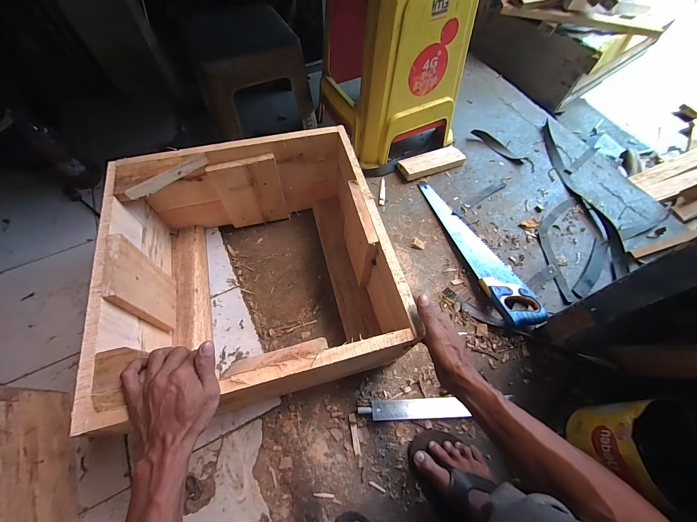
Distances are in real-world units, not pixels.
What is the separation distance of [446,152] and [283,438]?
2.869 feet

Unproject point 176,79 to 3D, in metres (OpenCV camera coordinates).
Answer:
(-0.558, -0.590, 0.949)

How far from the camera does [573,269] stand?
0.751 meters

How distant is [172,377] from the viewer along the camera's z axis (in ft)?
1.179

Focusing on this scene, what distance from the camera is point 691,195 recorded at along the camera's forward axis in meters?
0.827

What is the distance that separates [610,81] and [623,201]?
1.310m

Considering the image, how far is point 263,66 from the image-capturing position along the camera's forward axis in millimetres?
739

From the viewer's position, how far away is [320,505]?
53.2 centimetres

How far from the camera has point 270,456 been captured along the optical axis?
56.5 cm

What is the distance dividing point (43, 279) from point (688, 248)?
1.233m

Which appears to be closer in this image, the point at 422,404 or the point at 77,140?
the point at 422,404

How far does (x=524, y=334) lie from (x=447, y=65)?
68.8cm

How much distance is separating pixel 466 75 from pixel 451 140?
39.1cm

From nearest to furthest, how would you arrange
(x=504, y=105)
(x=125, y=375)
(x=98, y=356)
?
1. (x=125, y=375)
2. (x=98, y=356)
3. (x=504, y=105)

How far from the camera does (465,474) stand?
0.517 metres

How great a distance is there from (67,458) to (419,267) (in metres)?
0.797

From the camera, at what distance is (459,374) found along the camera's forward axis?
39.3cm

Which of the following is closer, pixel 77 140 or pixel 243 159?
pixel 243 159

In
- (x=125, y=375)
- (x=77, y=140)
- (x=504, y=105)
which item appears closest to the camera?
(x=125, y=375)

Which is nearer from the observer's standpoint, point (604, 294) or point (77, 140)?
point (604, 294)

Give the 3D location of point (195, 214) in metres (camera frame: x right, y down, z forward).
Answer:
(-0.389, -0.118, 0.746)

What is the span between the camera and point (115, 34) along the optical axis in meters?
0.970

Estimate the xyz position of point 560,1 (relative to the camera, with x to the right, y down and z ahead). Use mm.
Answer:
(737, -905, 1021)
